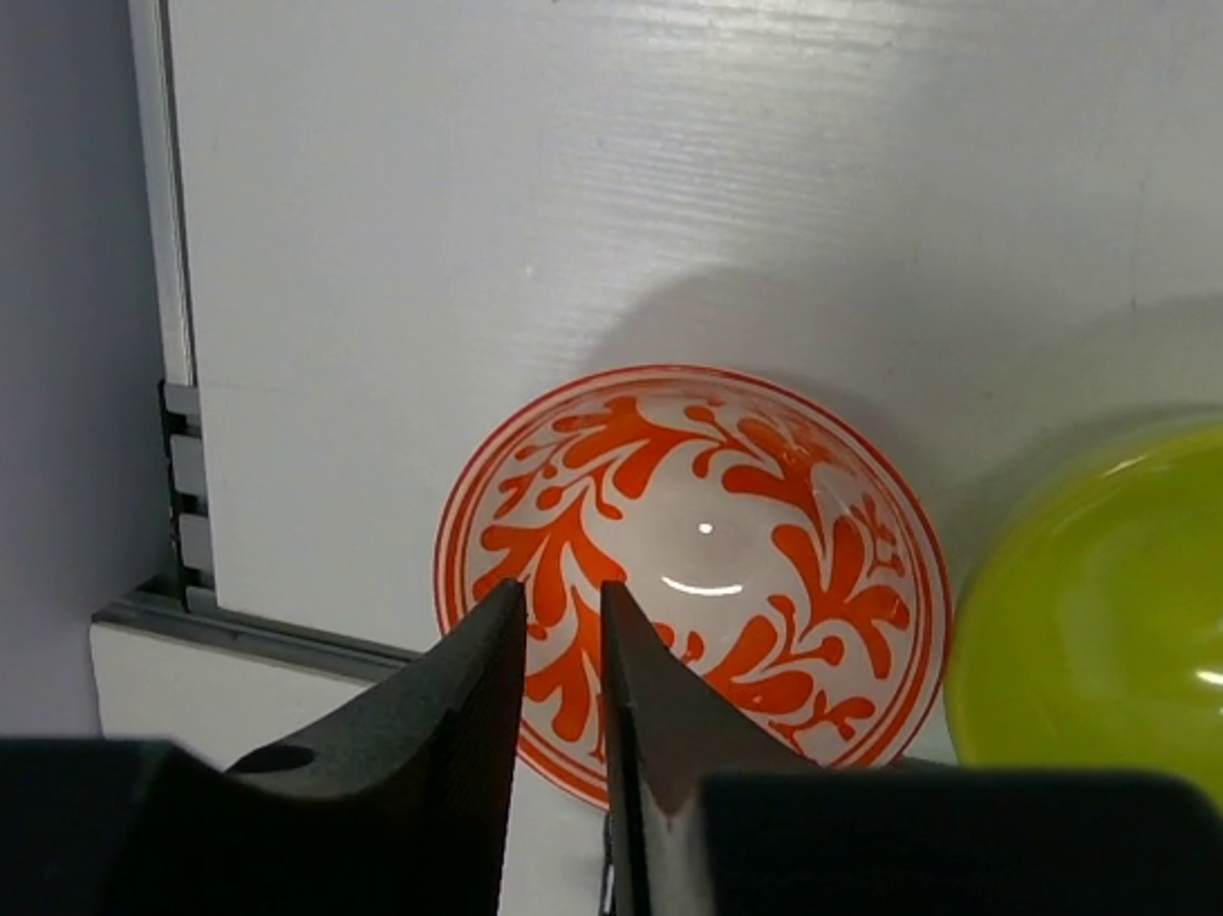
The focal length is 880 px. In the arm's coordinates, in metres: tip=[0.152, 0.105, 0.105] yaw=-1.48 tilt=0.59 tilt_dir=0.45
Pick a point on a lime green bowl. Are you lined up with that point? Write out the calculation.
Lime green bowl: pixel (1139, 621)
Going straight down, the gripper lands at: (650, 460)
Error right in the image ≈ 0.118 m
Error up in the image ≈ -0.029 m
Image right, in the arm's axes = (cos(yaw), sin(yaw)) = (cos(-1.48), sin(-1.48)) = (0.091, -0.996)
Image up, in the arm's axes = (-sin(yaw), cos(yaw)) = (0.996, 0.091)
Move = error right × image right + error up × image up = 0.118 × (0.091, -0.996) + (-0.029) × (0.996, 0.091) = (-0.018, -0.120) m
New position = tip + move = (0.152, 0.105) + (-0.018, -0.120) = (0.134, -0.015) m
Distance to move = √((-0.018)² + (-0.120)²) = 0.121 m
Lined up (within 0.02 m)? 0.121 ≥ 0.02, so no
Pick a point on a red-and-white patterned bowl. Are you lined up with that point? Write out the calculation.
Red-and-white patterned bowl: pixel (773, 545)
Going straight down, the gripper lands at: (650, 460)
Error right in the image ≈ 0.033 m
Error up in the image ≈ -0.022 m
Image right, in the arm's axes = (cos(yaw), sin(yaw)) = (cos(-1.48), sin(-1.48)) = (0.091, -0.996)
Image up, in the arm's axes = (-sin(yaw), cos(yaw)) = (0.996, 0.091)
Move = error right × image right + error up × image up = 0.033 × (0.091, -0.996) + (-0.022) × (0.996, 0.091) = (-0.019, -0.035) m
New position = tip + move = (0.152, 0.105) + (-0.019, -0.035) = (0.133, 0.070) m
Distance to move = √((-0.019)² + (-0.035)²) = 0.040 m
Lined up (within 0.02 m)? 0.040 ≥ 0.02, so no
